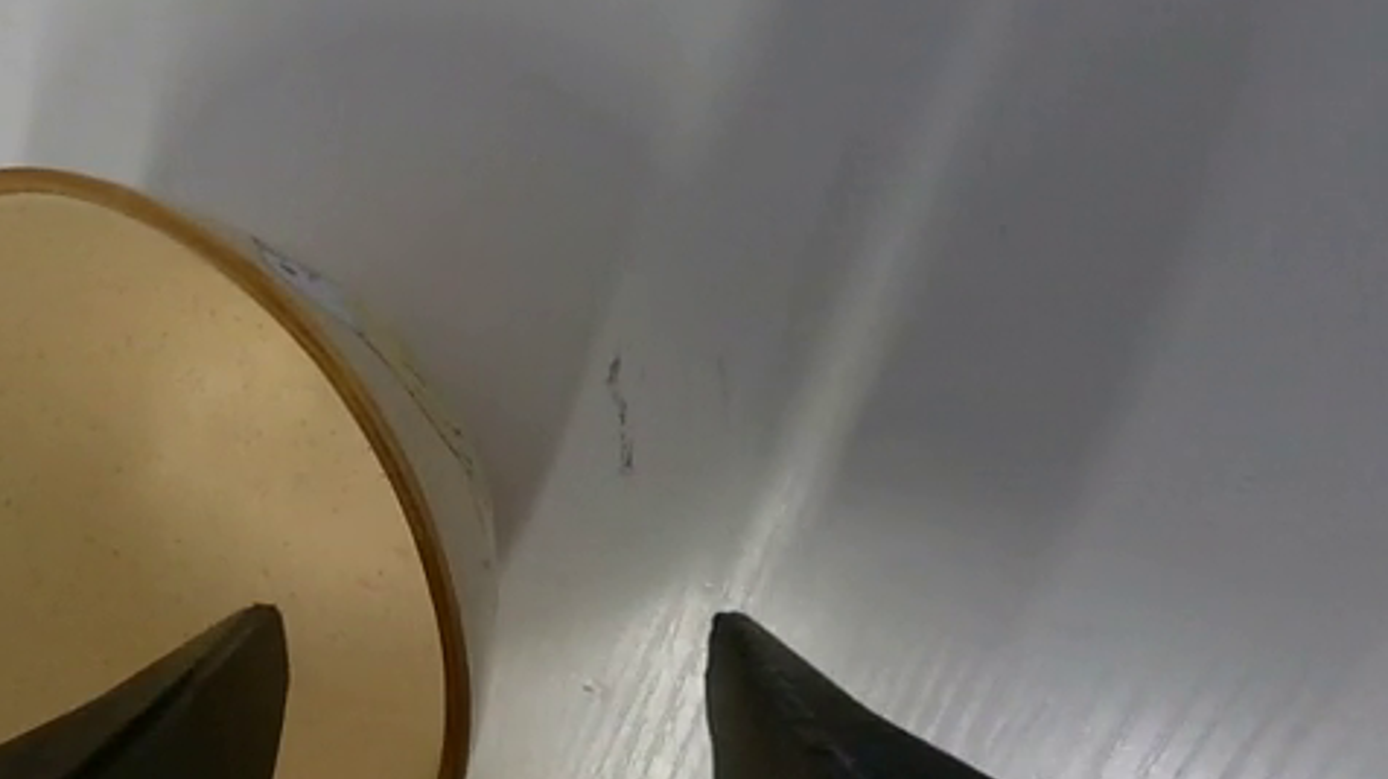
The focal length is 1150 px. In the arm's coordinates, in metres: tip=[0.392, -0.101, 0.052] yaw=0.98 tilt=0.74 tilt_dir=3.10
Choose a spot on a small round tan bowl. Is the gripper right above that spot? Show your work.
Small round tan bowl: at (88, 424)
Spot straight below the gripper: (611, 554)
Offset right in the image ≈ -0.077 m
Offset up in the image ≈ 0.020 m
Image right, in the arm's axes = (cos(yaw), sin(yaw)) = (cos(0.98), sin(0.98)) = (0.557, 0.830)
Image up, in the arm's axes = (-sin(yaw), cos(yaw)) = (-0.830, 0.557)
Move = offset right * image right + offset up * image up = -0.077 * (0.557, 0.830) + 0.020 * (-0.830, 0.557) = (-0.059, -0.053) m
Goal = tip + move = (0.392, -0.101) + (-0.059, -0.053) = (0.333, -0.154) m
Length of the move = sqrt((-0.059)^2 + (-0.053)^2) = 0.079 m
Lined up (within 0.02 m)? 0.079 >= 0.02, so no
